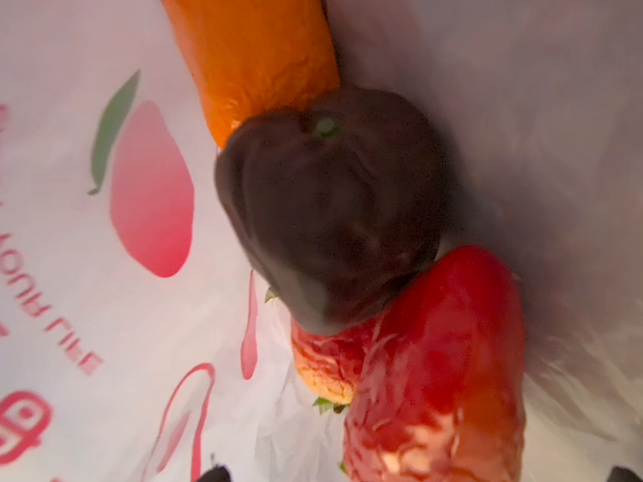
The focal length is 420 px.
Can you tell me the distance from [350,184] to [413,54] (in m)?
0.034

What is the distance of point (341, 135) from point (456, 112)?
26 mm

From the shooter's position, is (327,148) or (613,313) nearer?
(613,313)

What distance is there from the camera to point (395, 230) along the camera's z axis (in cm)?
9.3

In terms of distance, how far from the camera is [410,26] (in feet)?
0.308

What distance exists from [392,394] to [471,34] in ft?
0.233

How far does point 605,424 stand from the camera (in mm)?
90

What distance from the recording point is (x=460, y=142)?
95 millimetres

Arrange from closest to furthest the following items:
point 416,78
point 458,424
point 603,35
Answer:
point 603,35, point 458,424, point 416,78

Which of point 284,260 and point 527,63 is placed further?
point 284,260

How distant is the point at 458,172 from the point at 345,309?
1.66 inches

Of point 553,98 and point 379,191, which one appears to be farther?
point 379,191

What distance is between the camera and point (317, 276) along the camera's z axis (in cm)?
9.3

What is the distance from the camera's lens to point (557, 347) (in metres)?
0.095

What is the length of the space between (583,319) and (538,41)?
0.055 meters

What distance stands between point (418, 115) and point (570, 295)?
52 mm

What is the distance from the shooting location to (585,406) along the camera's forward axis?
94 millimetres

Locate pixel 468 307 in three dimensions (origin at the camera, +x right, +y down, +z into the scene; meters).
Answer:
(0.031, 0.013, 0.084)

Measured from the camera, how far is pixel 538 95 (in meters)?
0.068

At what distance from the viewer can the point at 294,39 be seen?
0.373 ft

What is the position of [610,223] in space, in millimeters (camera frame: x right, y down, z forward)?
(50, -3, 64)

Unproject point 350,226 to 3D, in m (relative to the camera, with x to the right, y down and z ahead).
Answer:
(0.007, -0.003, 0.090)

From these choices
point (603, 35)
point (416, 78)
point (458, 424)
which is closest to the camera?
point (603, 35)
